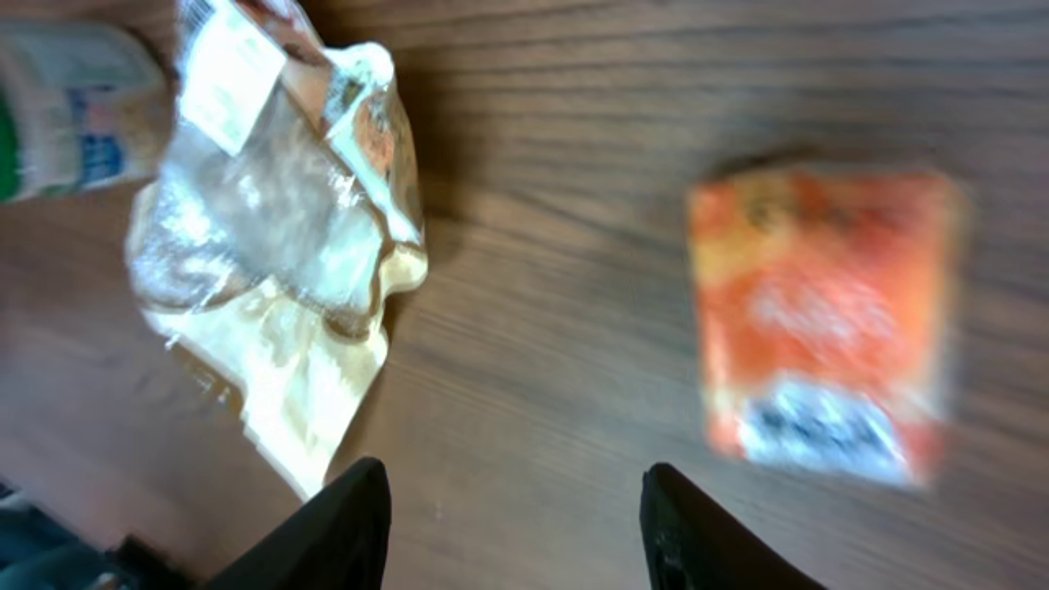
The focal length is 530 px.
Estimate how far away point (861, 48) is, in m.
0.122
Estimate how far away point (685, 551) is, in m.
0.071
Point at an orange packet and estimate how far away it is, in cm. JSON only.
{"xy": [825, 243], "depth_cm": 11.7}
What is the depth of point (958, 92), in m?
0.117
